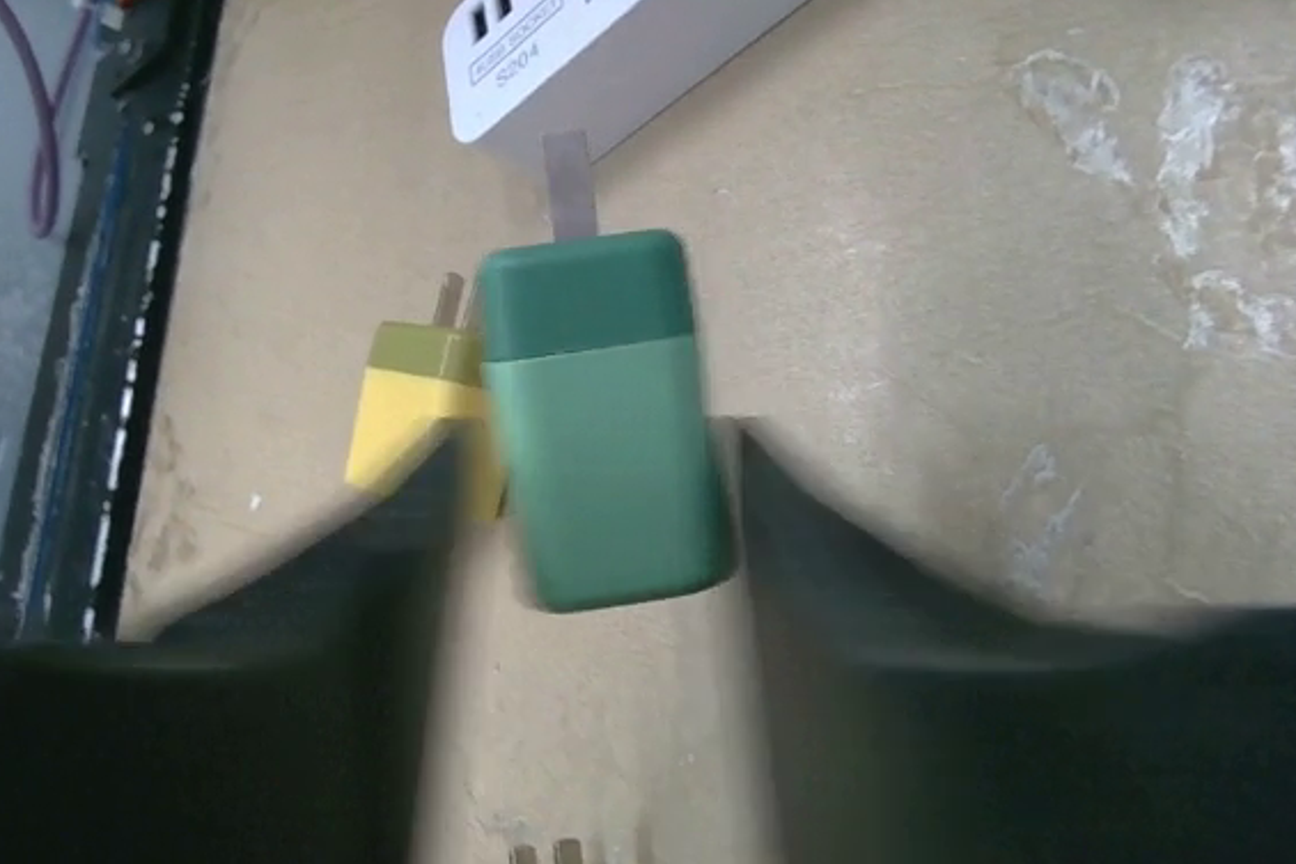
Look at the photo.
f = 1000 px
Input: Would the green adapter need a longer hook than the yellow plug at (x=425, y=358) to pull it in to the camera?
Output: no
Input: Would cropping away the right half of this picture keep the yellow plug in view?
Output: yes
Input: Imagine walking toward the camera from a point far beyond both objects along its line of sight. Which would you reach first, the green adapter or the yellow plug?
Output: the yellow plug
